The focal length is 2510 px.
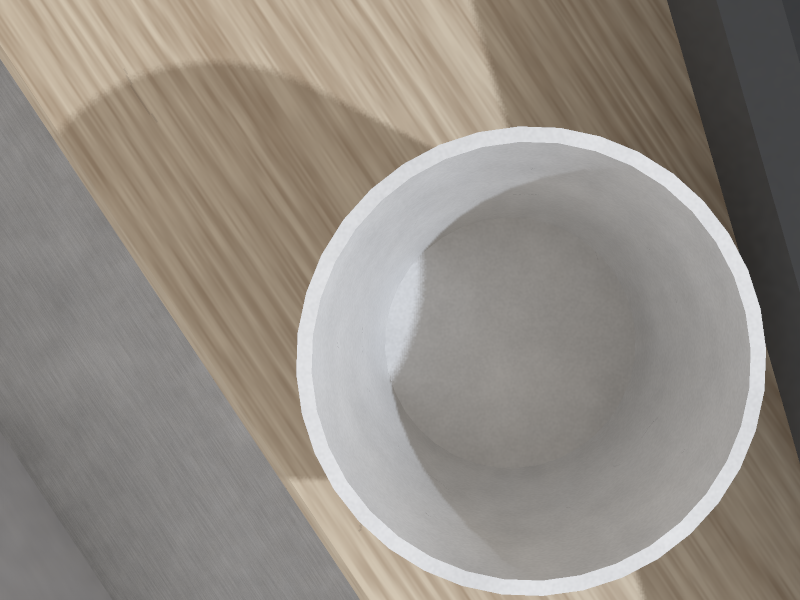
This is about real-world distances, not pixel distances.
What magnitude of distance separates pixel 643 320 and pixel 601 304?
0.014 meters

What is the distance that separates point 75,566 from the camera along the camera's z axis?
1.431m

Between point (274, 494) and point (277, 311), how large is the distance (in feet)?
2.926

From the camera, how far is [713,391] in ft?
1.685

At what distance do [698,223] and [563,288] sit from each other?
9.5cm

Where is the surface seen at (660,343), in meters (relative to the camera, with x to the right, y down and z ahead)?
(0.058, 0.010, 0.559)

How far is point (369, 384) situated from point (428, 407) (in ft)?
0.107

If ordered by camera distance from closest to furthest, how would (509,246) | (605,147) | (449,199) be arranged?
(605,147) < (449,199) < (509,246)

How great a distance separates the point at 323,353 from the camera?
502 mm

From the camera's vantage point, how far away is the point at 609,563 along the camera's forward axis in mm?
492

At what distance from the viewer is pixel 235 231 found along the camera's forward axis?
586 millimetres

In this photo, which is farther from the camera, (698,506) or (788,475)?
(788,475)

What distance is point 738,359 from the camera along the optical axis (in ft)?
1.633

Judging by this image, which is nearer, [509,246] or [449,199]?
[449,199]

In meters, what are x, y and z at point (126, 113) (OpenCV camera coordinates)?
(-0.064, -0.044, 0.586)

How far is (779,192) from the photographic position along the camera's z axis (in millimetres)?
511

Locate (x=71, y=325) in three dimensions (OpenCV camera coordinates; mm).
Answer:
(-193, 15, 1468)

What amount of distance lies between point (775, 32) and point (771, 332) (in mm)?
87

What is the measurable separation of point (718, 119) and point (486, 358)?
0.078 meters

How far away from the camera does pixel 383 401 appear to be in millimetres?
565

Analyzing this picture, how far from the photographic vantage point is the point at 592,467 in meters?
0.562

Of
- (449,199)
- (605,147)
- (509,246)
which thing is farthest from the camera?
(509,246)

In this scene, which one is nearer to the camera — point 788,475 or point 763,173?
point 763,173
